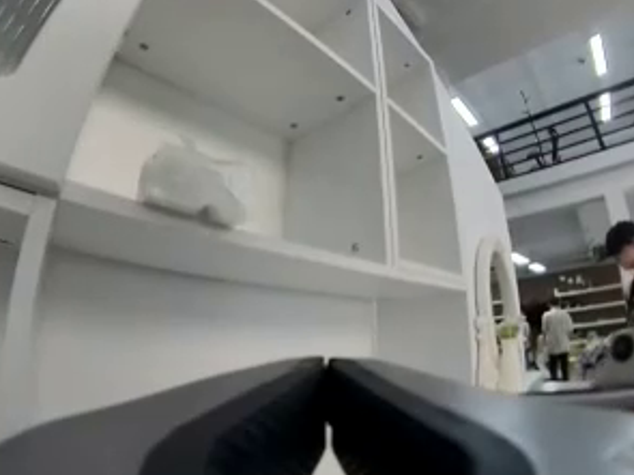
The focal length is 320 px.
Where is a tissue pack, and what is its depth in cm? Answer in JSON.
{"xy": [185, 179], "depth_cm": 24.5}
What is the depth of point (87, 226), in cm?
25.9
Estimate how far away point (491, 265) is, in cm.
163.1
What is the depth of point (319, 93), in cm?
56.6
